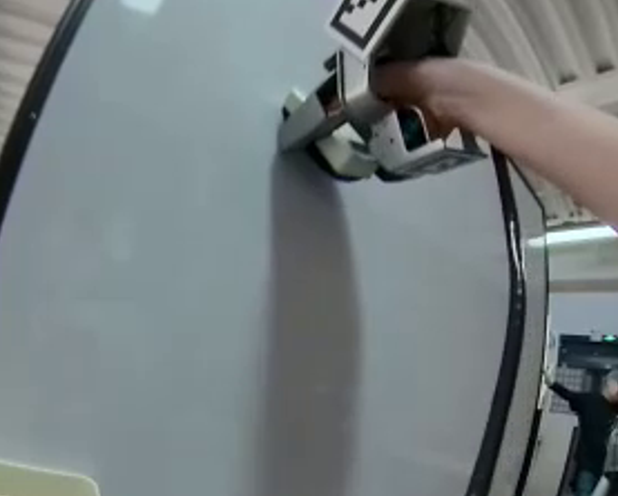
Q1. how far point 10,86 from the whiteboard at 195,273
Answer in a sentence.
A1. It's about 112.9 inches.

Q2. depth of the whiteboard at 195,273
Answer in a sentence.
A2. It's 11.1 inches away.

Q3. Along the viewing direction, how far away is point 94,432? Answer in a sentence.
A3. Point 94,432 sits about 7.7 inches away.

Q4. Tell me the depth offset from point 23,150 to point 10,86. Tell me briefly.
A4. Approximately 65.2 inches.

Q5. how much further is point 378,316 than point 161,150 from the cam
Tell me briefly.
A5. Approximately 5.2 inches.

Q6. distance from camera to point 210,374? Answer in a sentence.
A6. I'd estimate 10.7 inches.

